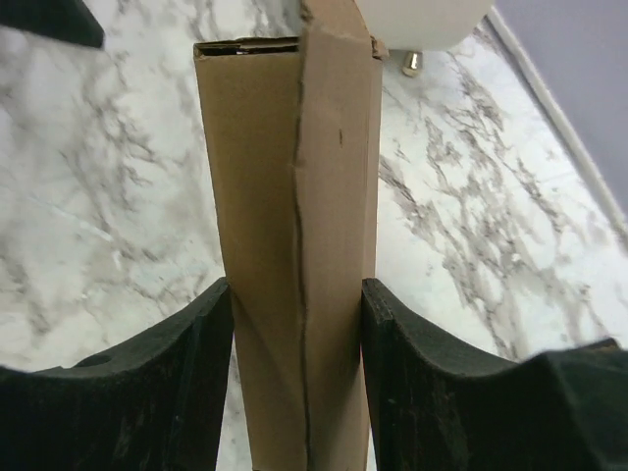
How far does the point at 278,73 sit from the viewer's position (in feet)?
0.330

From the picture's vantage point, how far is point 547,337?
0.378 metres

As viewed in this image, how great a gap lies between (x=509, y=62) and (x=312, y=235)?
560 millimetres

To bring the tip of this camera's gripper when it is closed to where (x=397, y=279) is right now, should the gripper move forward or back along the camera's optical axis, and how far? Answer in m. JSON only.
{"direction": "forward", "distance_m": 0.226}

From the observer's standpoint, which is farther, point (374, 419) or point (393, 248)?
point (393, 248)

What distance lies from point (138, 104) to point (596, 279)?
52.5 cm

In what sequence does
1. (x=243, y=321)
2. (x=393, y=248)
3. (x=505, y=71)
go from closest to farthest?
(x=243, y=321)
(x=393, y=248)
(x=505, y=71)

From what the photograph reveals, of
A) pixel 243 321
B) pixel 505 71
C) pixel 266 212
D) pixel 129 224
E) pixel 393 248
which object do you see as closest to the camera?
pixel 266 212

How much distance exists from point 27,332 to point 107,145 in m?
0.184

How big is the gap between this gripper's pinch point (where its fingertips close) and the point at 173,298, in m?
0.221

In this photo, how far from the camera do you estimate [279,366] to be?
13.4cm

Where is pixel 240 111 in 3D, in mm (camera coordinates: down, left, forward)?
(-35, 21, 108)

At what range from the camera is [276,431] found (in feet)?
0.476

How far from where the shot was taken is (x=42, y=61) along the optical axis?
40.5cm

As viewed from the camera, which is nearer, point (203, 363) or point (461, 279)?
point (203, 363)

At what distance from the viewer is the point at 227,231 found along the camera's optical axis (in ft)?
0.414

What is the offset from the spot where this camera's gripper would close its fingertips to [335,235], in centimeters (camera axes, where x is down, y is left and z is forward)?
(-1.9, -1.2, -3.5)

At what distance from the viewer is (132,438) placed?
6.1cm

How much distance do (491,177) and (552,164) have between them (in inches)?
3.70

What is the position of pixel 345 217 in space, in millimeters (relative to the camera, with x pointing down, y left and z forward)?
(-6, -9, 116)

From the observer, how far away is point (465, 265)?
394 millimetres

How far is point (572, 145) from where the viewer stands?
1.608 ft

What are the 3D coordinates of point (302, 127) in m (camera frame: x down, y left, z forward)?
(-0.028, 0.003, 0.097)

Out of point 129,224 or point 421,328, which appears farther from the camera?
point 129,224

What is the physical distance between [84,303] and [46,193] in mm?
114

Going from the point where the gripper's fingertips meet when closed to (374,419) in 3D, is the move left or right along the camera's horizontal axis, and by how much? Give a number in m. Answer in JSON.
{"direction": "right", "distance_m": 0.024}

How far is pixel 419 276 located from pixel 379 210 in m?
0.079
